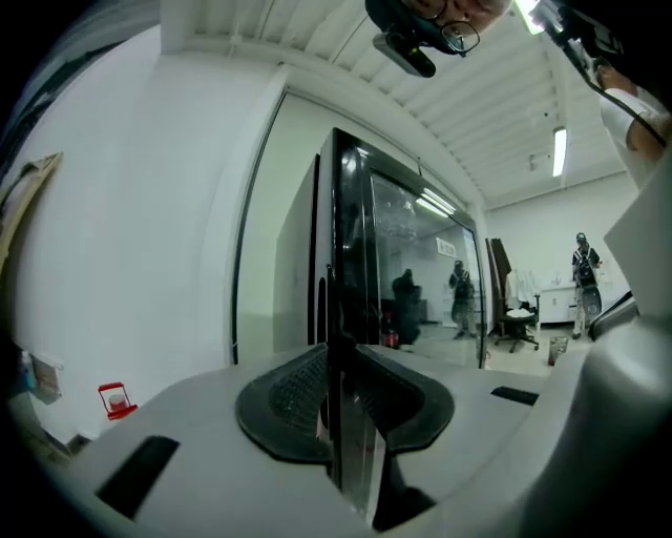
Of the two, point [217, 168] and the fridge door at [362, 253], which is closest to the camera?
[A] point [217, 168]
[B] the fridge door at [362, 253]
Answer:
[B] the fridge door at [362, 253]
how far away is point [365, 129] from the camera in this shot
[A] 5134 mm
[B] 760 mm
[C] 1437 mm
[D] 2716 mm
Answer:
[C] 1437 mm
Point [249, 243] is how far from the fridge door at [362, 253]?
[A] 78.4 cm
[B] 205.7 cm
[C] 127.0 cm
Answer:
[A] 78.4 cm
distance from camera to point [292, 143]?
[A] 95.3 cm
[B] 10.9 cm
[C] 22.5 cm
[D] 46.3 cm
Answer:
[A] 95.3 cm
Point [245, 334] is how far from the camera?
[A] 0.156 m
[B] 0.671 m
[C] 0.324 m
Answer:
[B] 0.671 m
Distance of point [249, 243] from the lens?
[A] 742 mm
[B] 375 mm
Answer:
[A] 742 mm
